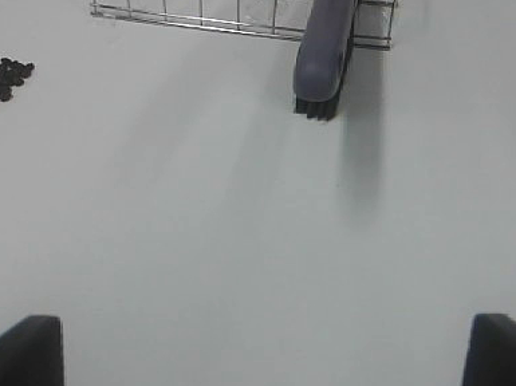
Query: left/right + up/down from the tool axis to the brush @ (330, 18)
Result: right by 0.051 m; up by 0.018 m
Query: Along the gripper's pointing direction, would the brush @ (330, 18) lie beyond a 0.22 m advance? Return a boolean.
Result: true
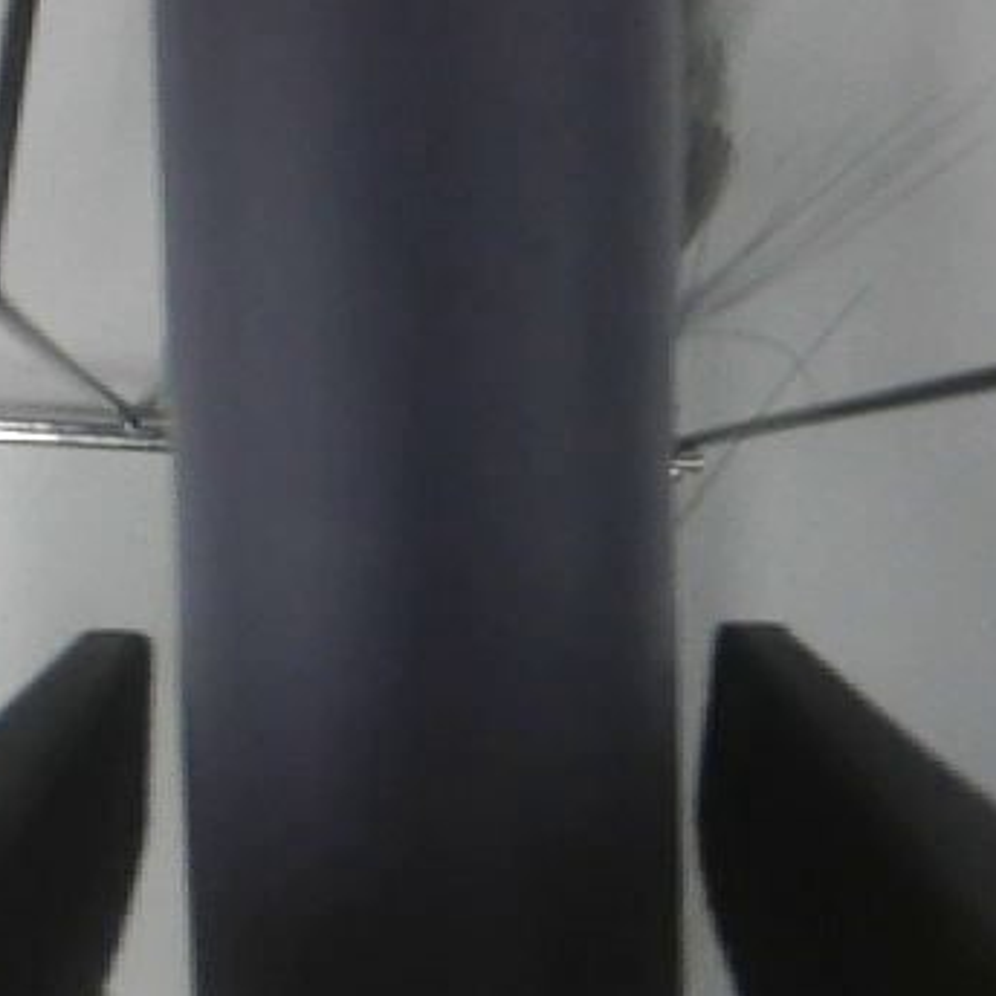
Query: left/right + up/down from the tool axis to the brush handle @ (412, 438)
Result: left by 0.001 m; up by 0.031 m
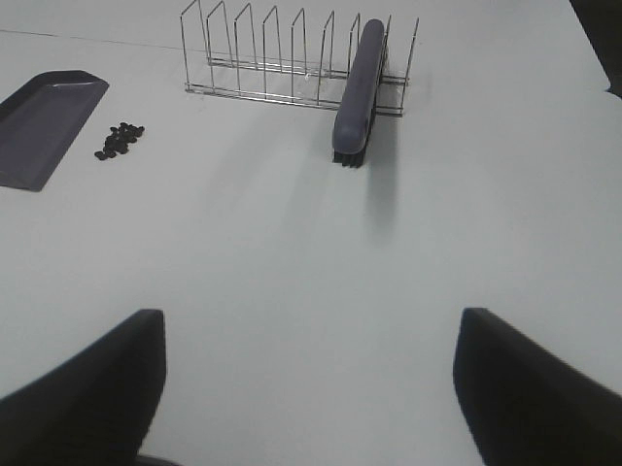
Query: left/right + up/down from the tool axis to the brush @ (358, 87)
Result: right by 0.051 m; up by 0.022 m
